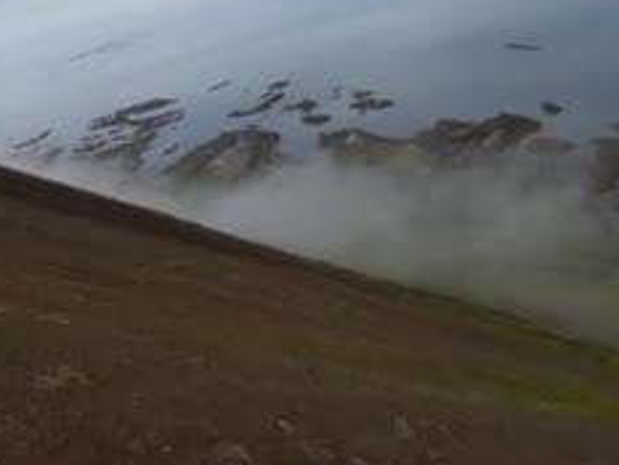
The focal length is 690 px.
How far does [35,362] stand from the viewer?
370 inches

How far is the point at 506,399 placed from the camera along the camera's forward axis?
22.7 m

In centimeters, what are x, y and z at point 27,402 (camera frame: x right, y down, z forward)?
(-337, 206, 767)

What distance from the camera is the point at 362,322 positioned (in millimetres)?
38806

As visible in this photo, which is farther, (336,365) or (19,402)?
(336,365)

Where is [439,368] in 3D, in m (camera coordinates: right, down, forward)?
(4.56, 5.17, 27.55)

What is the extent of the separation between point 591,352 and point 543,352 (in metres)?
12.7

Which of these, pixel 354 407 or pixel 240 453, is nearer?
pixel 240 453

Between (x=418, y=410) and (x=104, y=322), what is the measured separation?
296 inches

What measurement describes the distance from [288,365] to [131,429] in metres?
9.27

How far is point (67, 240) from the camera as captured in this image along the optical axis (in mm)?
34762

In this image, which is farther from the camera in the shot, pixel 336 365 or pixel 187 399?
pixel 336 365

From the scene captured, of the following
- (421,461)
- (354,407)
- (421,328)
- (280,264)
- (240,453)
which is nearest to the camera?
(240,453)

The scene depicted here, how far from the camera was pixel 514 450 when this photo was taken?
11.7 metres

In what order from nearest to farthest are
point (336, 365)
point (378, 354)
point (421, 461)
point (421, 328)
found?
point (421, 461)
point (336, 365)
point (378, 354)
point (421, 328)

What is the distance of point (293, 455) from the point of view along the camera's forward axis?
27.2 feet

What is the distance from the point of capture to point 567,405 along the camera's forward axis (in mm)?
26548

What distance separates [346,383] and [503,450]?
462 centimetres

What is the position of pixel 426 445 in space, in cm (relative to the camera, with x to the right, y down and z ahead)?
(162, 313, 1058)

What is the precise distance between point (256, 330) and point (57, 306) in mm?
8707

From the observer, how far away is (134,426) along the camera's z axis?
7800 mm

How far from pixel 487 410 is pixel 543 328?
6717cm

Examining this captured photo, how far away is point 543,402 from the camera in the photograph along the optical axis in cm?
2532
